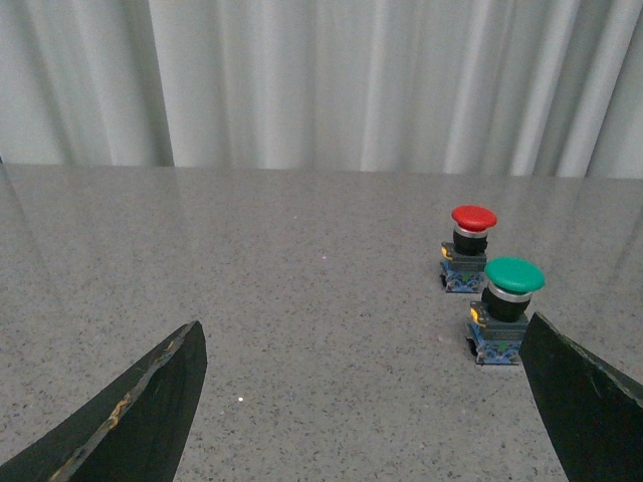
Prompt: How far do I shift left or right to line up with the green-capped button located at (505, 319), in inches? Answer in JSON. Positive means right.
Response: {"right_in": 4.7}

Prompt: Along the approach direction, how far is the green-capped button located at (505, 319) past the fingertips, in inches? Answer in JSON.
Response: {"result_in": 5.4}

